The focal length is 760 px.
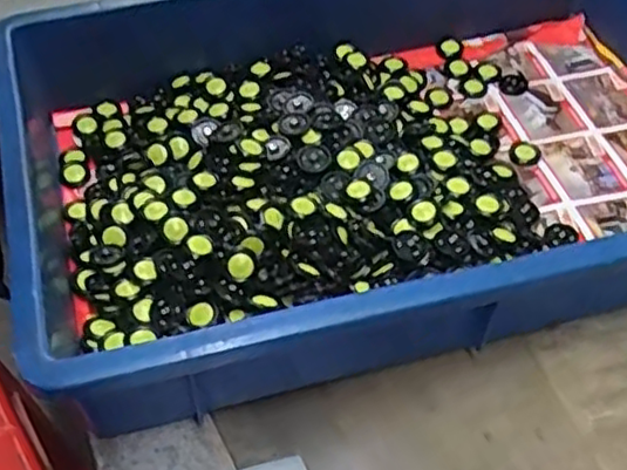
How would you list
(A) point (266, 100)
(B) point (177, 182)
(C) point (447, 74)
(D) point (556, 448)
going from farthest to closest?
1. (C) point (447, 74)
2. (A) point (266, 100)
3. (B) point (177, 182)
4. (D) point (556, 448)

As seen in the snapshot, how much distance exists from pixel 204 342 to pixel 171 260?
0.320 feet

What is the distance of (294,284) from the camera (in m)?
0.40

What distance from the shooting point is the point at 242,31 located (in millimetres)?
524

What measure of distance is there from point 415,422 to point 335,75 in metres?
0.25

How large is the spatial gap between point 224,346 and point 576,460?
0.18 m

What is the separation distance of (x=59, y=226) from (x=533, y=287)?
0.28m

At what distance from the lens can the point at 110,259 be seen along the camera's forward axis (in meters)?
0.41

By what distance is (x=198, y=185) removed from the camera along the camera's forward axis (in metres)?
0.45

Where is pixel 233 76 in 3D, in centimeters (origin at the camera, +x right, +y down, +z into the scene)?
(-5.4, -10.4, 51.8)

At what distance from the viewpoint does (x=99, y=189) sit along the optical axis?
1.538 feet

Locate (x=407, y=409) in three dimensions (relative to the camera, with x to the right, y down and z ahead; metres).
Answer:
(0.047, 0.088, 0.375)

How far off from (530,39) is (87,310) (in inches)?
14.81

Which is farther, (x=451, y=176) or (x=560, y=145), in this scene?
(x=560, y=145)

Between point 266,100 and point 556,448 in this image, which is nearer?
point 556,448

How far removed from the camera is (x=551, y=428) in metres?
0.38

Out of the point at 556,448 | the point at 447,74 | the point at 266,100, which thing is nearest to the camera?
the point at 556,448

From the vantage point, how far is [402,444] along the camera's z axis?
14.27 inches

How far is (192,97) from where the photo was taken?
1.678 ft

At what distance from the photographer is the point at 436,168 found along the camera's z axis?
46.1 centimetres

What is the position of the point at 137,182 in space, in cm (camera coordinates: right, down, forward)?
(-10.5, -3.0, 45.4)

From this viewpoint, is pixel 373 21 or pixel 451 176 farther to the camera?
pixel 373 21

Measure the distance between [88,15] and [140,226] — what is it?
0.16 m
